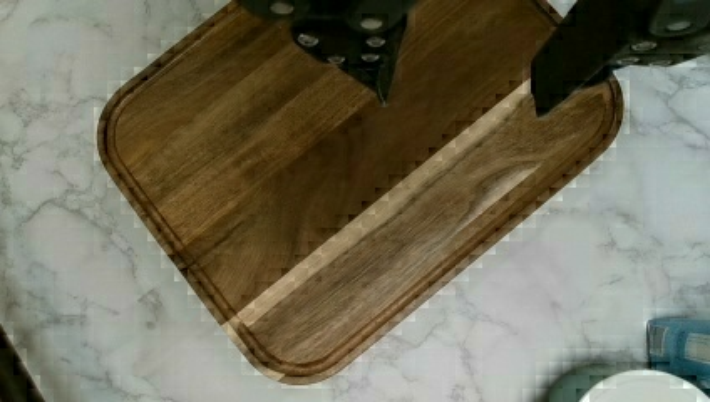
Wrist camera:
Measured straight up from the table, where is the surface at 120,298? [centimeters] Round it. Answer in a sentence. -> Its height is 0 cm.
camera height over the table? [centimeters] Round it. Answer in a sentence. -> The camera is at 45 cm.
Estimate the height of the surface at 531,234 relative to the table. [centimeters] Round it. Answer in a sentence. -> Its height is 0 cm.
